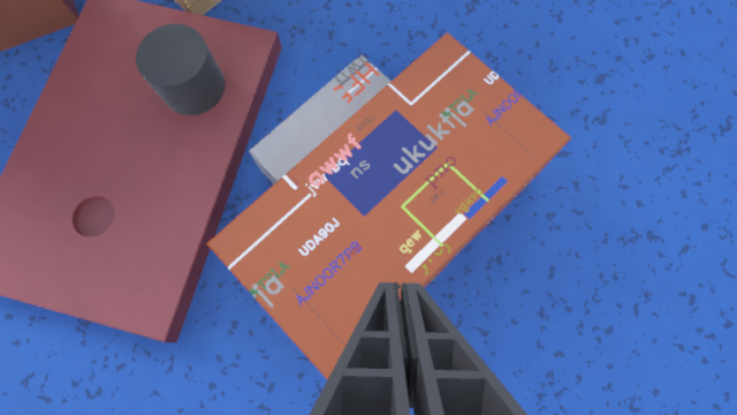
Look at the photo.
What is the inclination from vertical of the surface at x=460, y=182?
~90 deg
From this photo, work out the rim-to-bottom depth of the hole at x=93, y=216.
~0.4 cm
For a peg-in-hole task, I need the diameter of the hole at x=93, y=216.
~2.0 cm
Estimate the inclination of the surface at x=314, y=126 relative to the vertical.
~90 deg
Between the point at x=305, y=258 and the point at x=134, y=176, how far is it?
~10.6 cm
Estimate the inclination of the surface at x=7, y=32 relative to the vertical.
~0 deg
